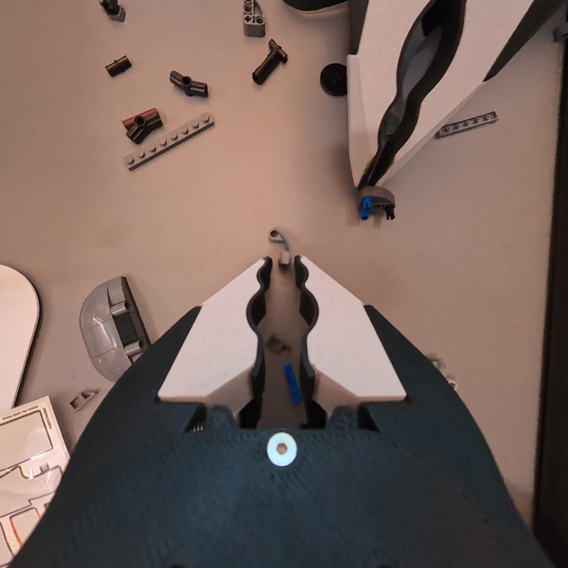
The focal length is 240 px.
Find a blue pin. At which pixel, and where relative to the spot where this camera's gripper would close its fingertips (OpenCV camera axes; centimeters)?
(365, 208), offset (5.1, -3.2, -0.2)

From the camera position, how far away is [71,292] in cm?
14.8

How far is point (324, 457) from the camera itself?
0.157 ft

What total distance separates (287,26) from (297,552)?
0.266 metres

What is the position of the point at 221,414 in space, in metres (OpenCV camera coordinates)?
(-0.015, 0.032, 0.058)

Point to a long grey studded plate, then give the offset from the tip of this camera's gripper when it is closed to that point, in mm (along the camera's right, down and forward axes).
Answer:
[168,141], offset (-76, -79, 6)

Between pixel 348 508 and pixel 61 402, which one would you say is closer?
pixel 348 508

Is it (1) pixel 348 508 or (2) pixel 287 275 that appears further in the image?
(2) pixel 287 275

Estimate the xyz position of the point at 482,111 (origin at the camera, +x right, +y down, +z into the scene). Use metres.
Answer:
(0.147, -0.128, 0.177)

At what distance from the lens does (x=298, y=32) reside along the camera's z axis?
0.173 m

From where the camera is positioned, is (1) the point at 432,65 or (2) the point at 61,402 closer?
(1) the point at 432,65

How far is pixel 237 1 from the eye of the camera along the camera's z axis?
172mm

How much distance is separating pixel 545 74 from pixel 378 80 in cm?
18.6

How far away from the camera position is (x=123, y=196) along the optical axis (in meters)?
0.155

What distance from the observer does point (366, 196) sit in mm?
149

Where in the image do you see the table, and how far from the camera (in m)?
(245, 184), 0.162 m

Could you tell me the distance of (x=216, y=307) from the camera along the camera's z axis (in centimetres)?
9.4

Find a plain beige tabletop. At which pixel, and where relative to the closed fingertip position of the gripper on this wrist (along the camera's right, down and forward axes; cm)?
(276, 190), offset (-0.5, -4.8, 1.1)

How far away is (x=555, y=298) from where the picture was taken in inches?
6.37

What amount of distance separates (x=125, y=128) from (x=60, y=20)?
0.088 meters

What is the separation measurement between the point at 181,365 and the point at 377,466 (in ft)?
0.183
